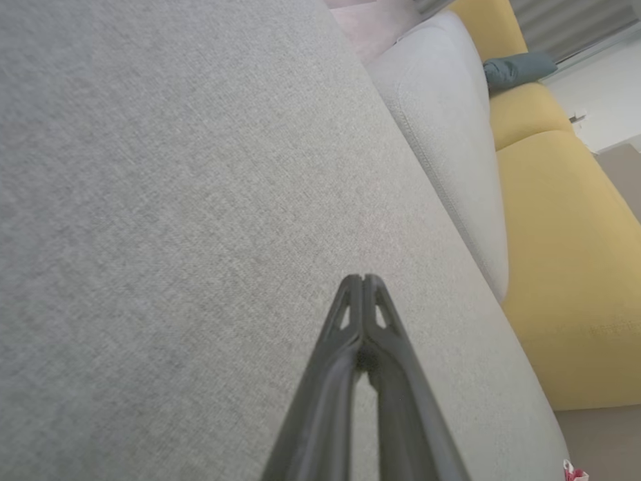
For this image, determine the depth of the spot at pixel (622,424). Use centimeters.

67.6 centimetres

Tell me the distance from the viewpoint to the spot at pixel (89,240). Use centimeters.

12.0 centimetres

I'd like the distance from the camera to the spot at pixel (92,209). Use centimeters.

12.3 centimetres

Tell which is farther away: the spot at pixel (269,376) or the spot at pixel (97,390).

the spot at pixel (269,376)

Does the spot at pixel (592,332) or the spot at pixel (600,86) sit farther from the camera?

the spot at pixel (600,86)

